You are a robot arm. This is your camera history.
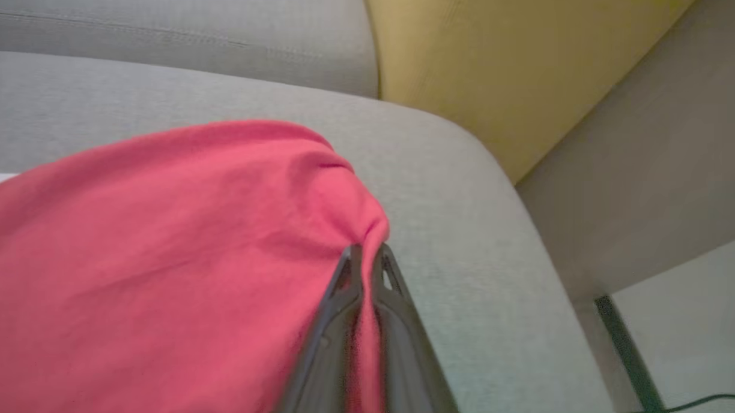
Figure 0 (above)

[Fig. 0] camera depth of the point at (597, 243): 44.8 cm
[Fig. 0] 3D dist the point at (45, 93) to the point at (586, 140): 63.0 cm
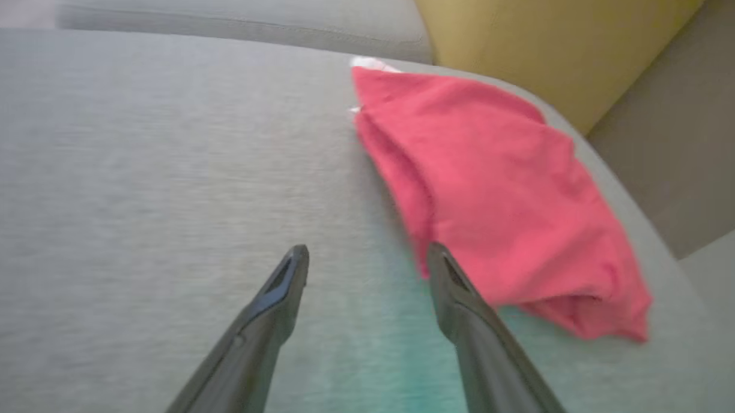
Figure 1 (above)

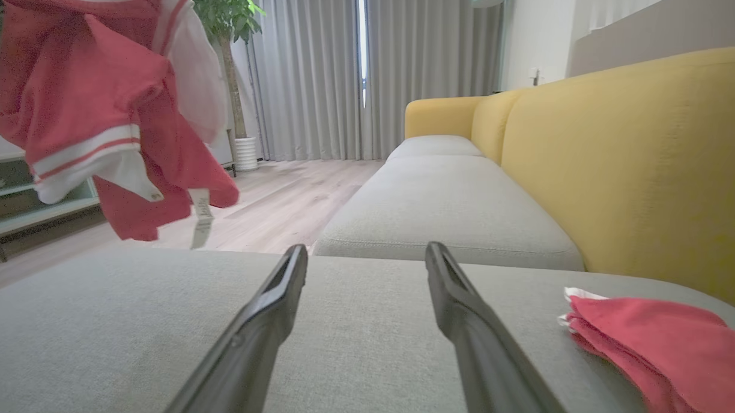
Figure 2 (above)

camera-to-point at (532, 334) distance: 28.0 cm
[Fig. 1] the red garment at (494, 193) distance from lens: 14.3 cm
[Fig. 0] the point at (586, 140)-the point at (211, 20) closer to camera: the point at (211, 20)
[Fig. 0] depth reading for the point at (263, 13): 42.0 cm
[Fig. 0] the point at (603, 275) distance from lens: 51.5 cm
